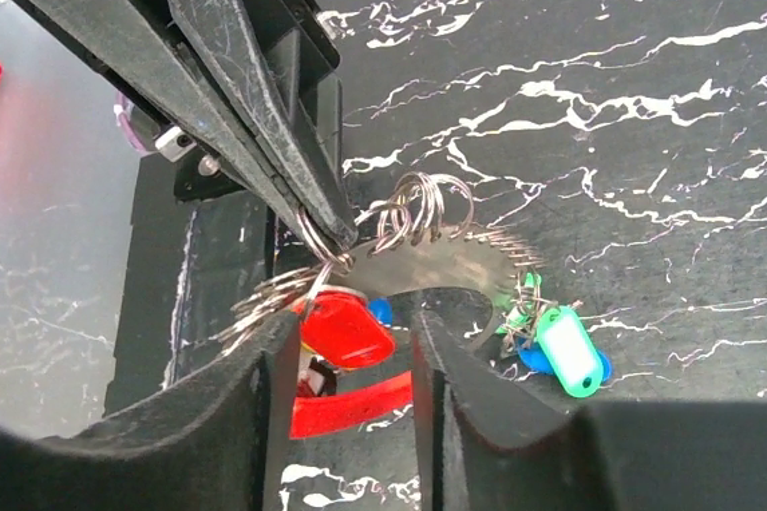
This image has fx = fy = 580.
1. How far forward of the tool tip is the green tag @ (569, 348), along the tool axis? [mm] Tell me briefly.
The approach-axis offset between the TCP and the green tag @ (569, 348) is 45mm.
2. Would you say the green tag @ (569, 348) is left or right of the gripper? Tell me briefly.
For alignment with the green tag @ (569, 348), the direction of travel is right.
